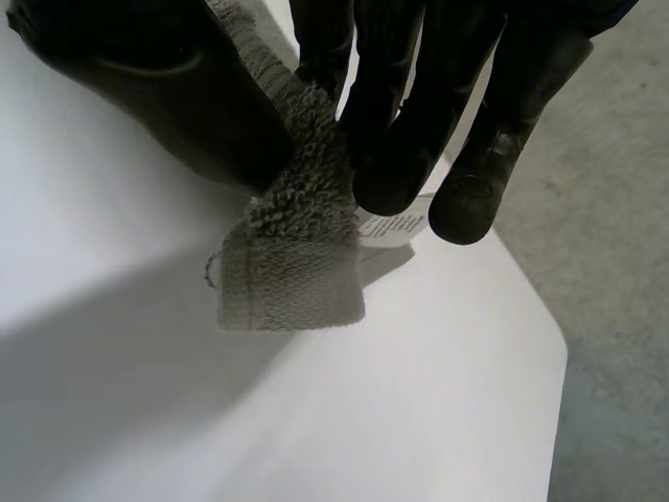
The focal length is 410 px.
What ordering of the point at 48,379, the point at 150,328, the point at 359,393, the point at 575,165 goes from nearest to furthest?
the point at 48,379 → the point at 150,328 → the point at 359,393 → the point at 575,165

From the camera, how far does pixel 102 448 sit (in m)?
0.191

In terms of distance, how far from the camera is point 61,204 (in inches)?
9.02

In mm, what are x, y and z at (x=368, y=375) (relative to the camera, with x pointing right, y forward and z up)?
(30, 323, -101)

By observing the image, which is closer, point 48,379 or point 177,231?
point 48,379

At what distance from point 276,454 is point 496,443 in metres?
0.258

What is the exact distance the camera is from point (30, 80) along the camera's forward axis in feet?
0.830

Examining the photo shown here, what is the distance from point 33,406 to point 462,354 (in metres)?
0.370

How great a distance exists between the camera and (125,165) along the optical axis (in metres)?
0.269

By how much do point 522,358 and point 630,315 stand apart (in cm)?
23.2

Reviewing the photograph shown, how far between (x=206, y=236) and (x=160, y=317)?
0.069 m

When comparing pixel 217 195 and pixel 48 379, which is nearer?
pixel 48 379

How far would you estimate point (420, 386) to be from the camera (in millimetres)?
360

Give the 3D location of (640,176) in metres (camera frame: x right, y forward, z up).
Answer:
(0.419, 0.552, 0.097)

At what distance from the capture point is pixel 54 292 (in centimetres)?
20.6

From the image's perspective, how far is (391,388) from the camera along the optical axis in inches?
13.16

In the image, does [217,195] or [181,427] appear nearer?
[181,427]

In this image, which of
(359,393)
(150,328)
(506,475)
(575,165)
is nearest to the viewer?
(150,328)

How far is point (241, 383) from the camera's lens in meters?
0.252

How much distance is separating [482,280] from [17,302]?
1.637 ft

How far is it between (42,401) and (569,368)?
74.9 cm

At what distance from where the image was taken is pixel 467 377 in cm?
41.7

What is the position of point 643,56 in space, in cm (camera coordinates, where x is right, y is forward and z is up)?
(39.1, 51.1, 23.8)
